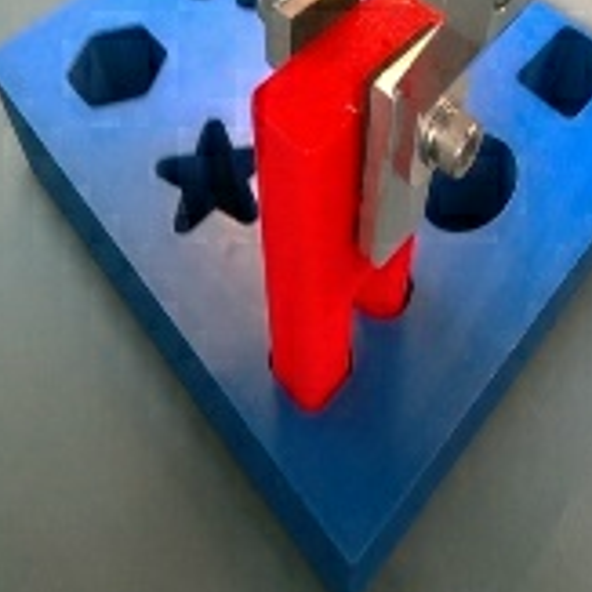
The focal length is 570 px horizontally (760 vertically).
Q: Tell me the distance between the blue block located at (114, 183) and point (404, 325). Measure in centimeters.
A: 11.8 centimeters or so.
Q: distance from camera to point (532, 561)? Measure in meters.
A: Somewhere near 0.203 meters.
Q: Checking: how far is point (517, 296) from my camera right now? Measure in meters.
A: It's roughly 0.194 meters from the lens.
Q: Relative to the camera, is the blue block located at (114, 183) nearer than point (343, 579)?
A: no
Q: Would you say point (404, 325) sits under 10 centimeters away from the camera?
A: no
